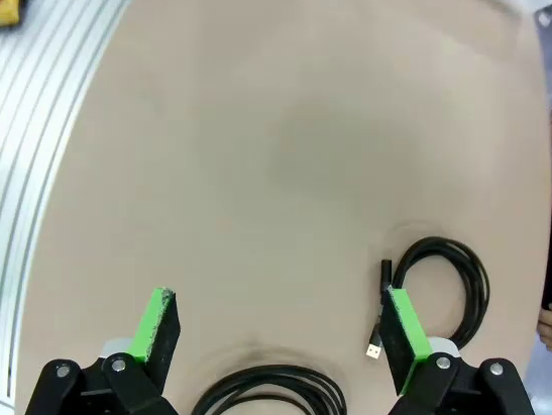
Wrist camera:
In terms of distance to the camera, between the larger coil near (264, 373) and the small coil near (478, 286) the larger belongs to the small coil.
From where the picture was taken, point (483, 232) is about 0.381 m away.
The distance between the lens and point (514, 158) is 0.410 m.
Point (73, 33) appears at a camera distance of 0.453 m.
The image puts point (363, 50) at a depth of 0.379 m.
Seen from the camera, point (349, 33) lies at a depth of 0.379 m.
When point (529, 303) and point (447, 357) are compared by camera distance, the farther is point (529, 303).
